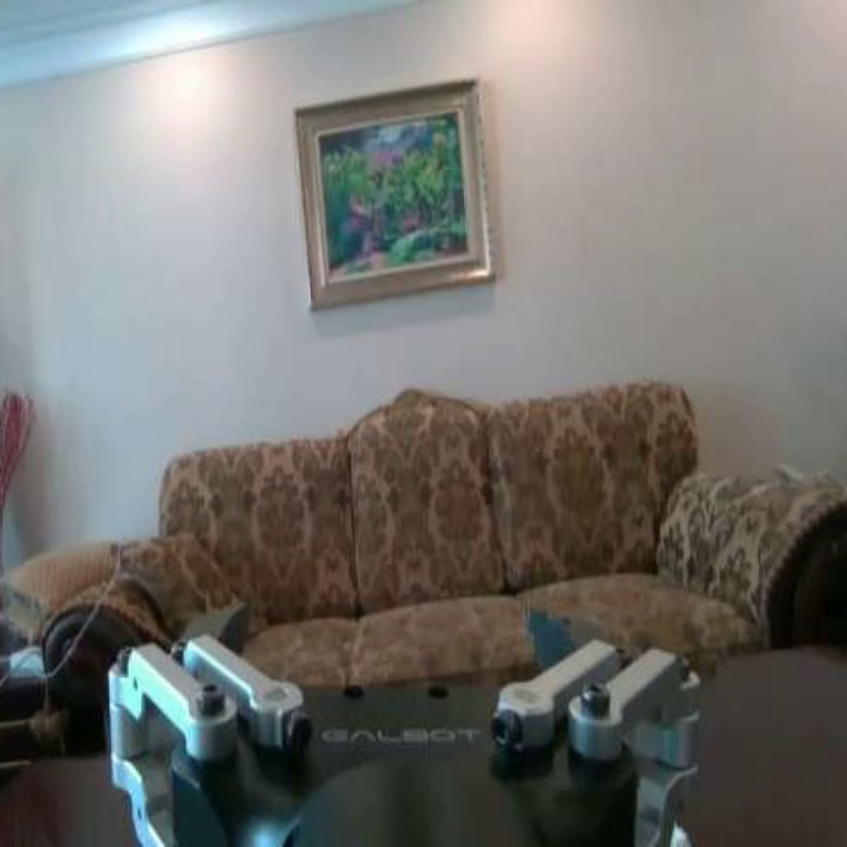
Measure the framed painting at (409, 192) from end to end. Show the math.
Real span ≈ 78.1 cm
Edges: (304, 201), (485, 187)
Apparent span = sqrt((485 - 304)^2 + (201 - 187)^2) = 182 px
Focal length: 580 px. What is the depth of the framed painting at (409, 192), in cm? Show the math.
Depth = focal length * real span / apparent span = 580 * 78.1 / 182 = 248.9 cm
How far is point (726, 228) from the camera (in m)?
2.378
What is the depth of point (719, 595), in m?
1.609
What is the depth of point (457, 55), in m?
2.483
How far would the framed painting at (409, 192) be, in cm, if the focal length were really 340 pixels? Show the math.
Depth = focal length * real span / apparent span = 340 * 78.1 / 182 = 145.9 cm
